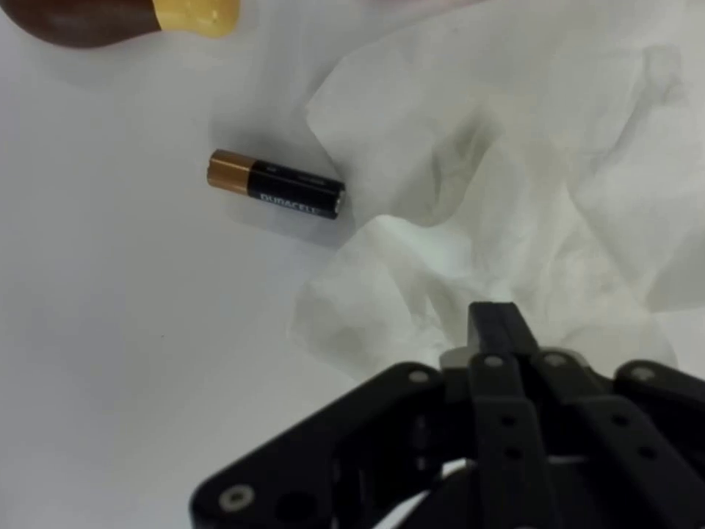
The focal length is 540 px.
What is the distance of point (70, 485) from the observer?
26.4 cm

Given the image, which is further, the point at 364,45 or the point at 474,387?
the point at 364,45

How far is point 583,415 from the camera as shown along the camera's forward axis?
3.79 inches

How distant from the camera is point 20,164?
0.724ft

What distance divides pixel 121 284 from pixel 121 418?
6.4 centimetres

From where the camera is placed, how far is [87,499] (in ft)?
0.868

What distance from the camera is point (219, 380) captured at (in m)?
0.231

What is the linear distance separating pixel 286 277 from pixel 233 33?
3.47 inches

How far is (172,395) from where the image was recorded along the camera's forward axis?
0.238 meters

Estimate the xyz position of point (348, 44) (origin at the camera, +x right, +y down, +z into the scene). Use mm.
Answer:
(-1, -74, 182)

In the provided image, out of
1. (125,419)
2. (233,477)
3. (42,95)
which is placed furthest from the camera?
(125,419)

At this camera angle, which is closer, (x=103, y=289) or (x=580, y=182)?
(x=580, y=182)

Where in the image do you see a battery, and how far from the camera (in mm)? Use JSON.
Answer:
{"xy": [277, 184], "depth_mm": 186}

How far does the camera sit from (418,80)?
18.0 cm

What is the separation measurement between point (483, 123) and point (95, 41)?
0.135 m

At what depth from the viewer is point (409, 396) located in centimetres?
11.2

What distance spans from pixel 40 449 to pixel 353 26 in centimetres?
23.2

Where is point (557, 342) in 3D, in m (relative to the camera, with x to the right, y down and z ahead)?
(0.075, 0.028, 0.190)
